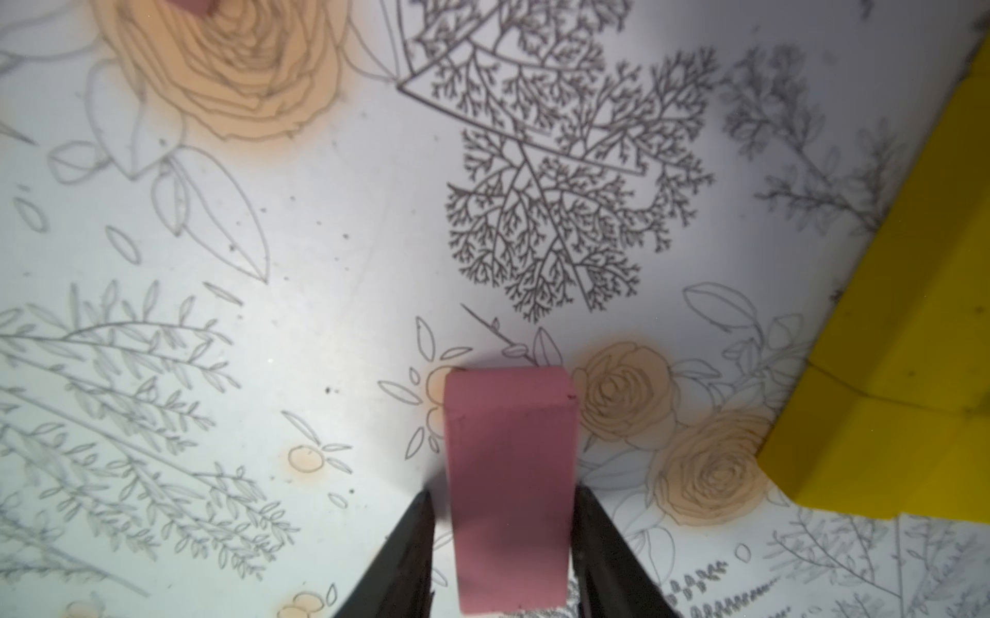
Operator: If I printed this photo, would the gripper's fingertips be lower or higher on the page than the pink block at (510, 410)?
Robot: lower
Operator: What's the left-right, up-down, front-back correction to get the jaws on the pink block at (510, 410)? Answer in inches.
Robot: right by 0.1 / up by 1.5 / back by 0.3
